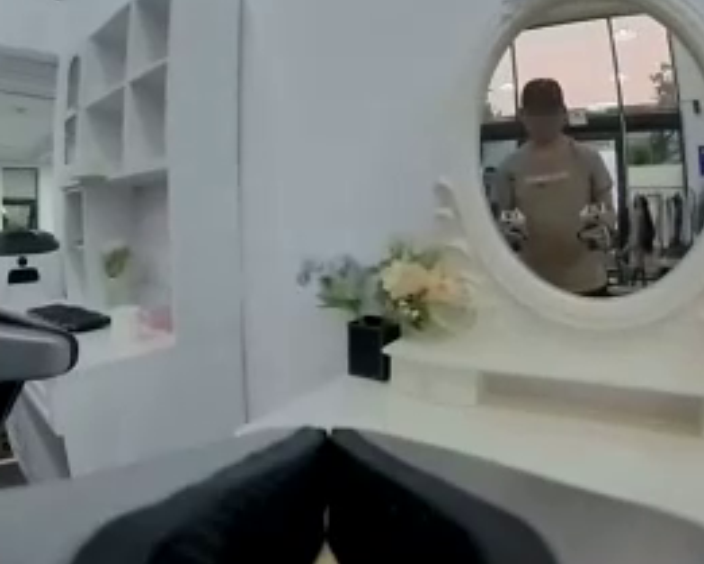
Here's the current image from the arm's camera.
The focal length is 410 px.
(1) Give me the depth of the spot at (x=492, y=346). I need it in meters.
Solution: Close to 0.782 m.
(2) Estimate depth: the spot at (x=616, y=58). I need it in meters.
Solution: It's roughly 0.640 m from the lens.
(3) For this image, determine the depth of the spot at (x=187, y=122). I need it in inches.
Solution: I'd say 42.2 in.
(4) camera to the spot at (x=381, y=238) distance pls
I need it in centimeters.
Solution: 96.5 cm.
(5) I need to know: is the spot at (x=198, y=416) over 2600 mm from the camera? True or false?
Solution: False
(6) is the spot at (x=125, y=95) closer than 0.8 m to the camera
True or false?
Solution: False
